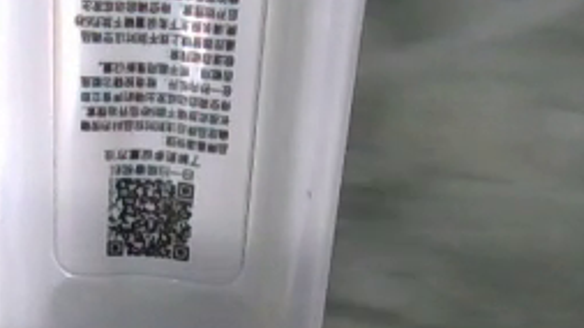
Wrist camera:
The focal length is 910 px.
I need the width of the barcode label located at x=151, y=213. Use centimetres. In reality, the barcode label located at x=151, y=213 is 1.1cm wide.
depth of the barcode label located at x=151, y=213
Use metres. In camera coordinates, the barcode label located at x=151, y=213 has a depth of 0.119m.
